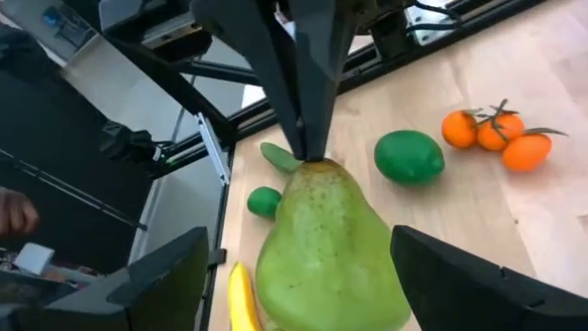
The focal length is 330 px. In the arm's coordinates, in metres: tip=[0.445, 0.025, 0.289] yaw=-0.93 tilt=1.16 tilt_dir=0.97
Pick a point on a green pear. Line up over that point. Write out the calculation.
Green pear: pixel (332, 263)
Spot straight below the gripper: (339, 269)
Error right in the picture ≈ -0.003 m
Error up in the picture ≈ 0.003 m
Picture right, in the arm's axes = (cos(yaw), sin(yaw)) = (cos(-0.93), sin(-0.93)) = (0.598, -0.802)
Picture up, in the arm's axes = (-sin(yaw), cos(yaw)) = (0.802, 0.598)
Move = error right × picture right + error up × picture up = -0.003 × (0.598, -0.802) + 0.003 × (0.802, 0.598) = (0.001, 0.004) m
New position = tip + move = (0.445, 0.025) + (0.001, 0.004) = (0.446, 0.029) m
Length of the move = √(0.001² + 0.004²) = 0.004 m
Lined up already (within 0.02 m)? 0.004 < 0.02, so yes
